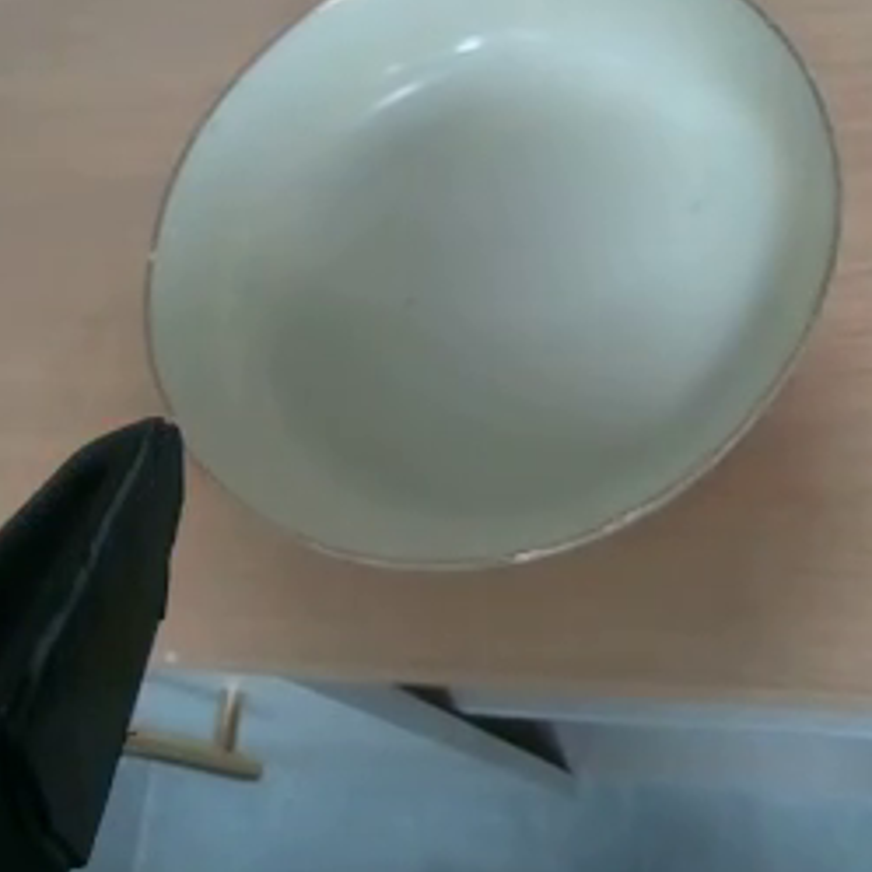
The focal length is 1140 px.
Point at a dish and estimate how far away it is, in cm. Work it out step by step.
Location: (495, 253)
Edge pixels: (152, 253), (835, 253)
Size in the image = 835 - 152 = 683 px
Real size ~ 14.2 cm
Distance from the camera = focal length * real size / size in the image = 1140 * 14.2 / 683 = 23.7 cm
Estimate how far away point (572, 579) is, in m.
0.223
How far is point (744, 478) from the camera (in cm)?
21.8
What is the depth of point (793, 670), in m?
0.201
